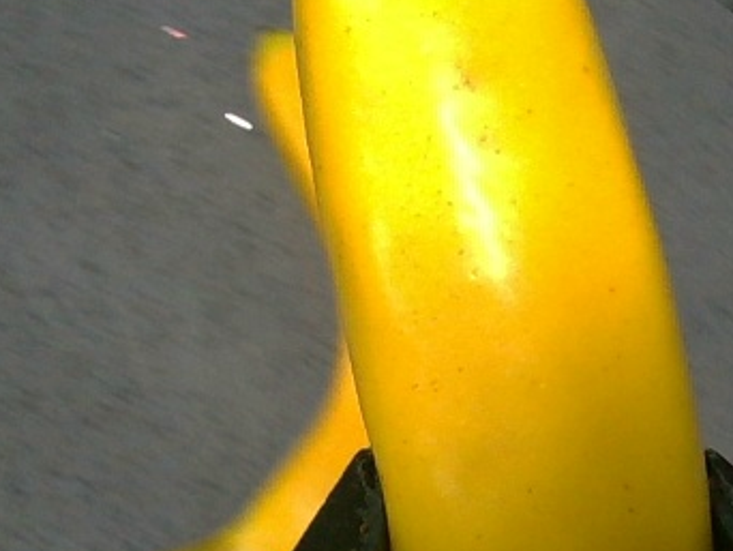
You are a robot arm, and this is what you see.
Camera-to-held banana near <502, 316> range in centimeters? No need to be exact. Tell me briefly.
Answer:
8 centimetres, roughly.
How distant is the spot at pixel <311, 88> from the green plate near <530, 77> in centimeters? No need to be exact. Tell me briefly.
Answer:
I can't spot any green plate.
